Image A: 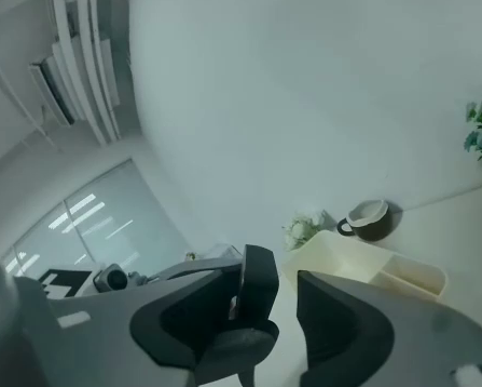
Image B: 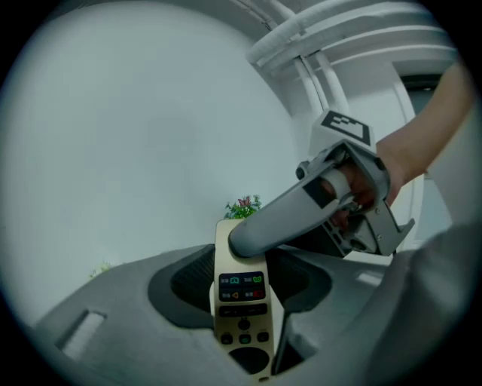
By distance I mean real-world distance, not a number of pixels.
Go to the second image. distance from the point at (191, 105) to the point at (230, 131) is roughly 21.0 cm
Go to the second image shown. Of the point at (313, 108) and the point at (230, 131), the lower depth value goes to the point at (230, 131).
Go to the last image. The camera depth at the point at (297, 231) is 6.8 cm.
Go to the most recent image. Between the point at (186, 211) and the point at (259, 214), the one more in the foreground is the point at (259, 214).
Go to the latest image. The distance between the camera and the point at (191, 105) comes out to 38.8 cm.
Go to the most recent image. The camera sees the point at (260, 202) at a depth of 50.2 cm.
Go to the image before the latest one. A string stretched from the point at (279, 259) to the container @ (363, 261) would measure 76.8 cm.
